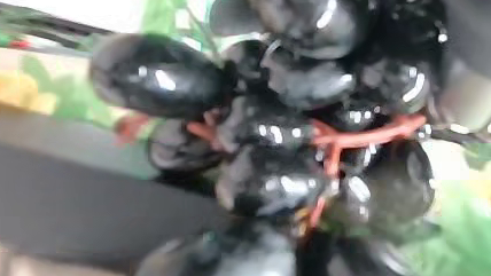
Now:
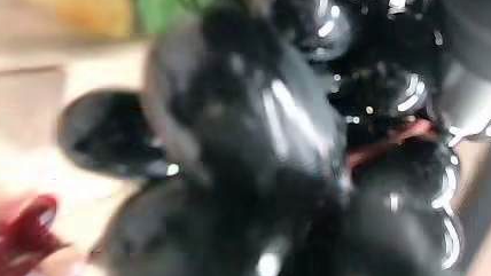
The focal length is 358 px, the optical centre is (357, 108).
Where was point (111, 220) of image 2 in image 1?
moved
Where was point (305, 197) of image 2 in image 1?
moved
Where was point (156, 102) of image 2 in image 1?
moved
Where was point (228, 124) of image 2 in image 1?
moved
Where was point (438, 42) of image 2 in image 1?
moved
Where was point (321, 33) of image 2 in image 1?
moved
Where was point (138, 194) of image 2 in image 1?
on the gripper
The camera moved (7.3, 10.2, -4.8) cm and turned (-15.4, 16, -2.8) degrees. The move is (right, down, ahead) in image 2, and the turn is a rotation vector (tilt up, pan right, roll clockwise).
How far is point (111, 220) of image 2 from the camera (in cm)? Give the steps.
In image 1: it moved, so can't triangulate
Depth by eye ≈ 7.0 cm
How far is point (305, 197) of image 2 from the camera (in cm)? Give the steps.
In image 1: it moved, so can't triangulate
Depth by eye ≈ 6.3 cm
